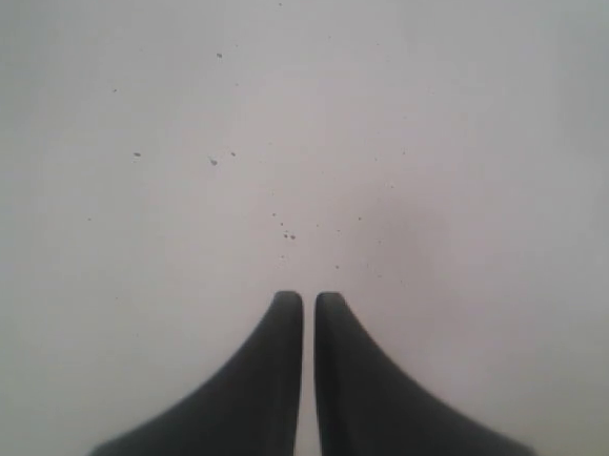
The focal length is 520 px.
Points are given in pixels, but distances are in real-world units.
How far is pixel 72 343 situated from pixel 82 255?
0.098m

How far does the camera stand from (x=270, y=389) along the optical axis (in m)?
0.074

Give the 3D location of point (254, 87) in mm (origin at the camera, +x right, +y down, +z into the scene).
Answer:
(-59, -163, 596)

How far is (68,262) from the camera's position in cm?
58.8

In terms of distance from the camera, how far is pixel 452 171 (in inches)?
24.00

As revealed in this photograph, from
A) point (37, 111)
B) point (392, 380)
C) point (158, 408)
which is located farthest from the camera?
point (37, 111)

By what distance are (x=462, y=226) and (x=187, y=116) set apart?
1.136 ft

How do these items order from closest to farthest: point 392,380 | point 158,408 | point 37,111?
point 392,380 < point 158,408 < point 37,111

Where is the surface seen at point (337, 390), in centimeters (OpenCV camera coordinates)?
(0.5, 2.3, 7.3)

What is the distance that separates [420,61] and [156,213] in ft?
1.163

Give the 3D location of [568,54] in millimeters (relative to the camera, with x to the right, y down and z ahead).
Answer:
(315, -208, 611)

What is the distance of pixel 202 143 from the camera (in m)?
0.594

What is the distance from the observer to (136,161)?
0.588 m

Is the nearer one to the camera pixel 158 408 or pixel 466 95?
pixel 158 408

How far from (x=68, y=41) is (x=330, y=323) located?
1.955 ft

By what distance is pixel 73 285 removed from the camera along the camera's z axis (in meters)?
0.590

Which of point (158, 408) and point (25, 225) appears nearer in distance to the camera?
point (158, 408)

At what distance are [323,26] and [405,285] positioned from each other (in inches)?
12.67

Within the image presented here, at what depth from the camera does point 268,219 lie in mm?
602

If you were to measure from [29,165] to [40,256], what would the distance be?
0.333 ft

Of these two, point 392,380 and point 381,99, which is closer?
point 392,380

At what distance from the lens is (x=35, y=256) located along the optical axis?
584 mm

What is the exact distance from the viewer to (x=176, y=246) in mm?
597
